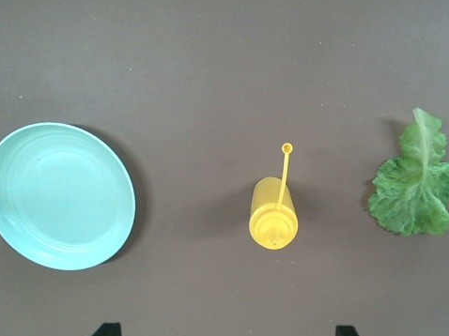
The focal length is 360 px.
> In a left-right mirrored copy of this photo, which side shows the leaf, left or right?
left
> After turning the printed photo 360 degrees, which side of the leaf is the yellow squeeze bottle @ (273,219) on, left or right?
left
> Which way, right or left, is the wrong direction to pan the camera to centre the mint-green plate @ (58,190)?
right
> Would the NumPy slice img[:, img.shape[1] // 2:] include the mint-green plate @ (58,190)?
no
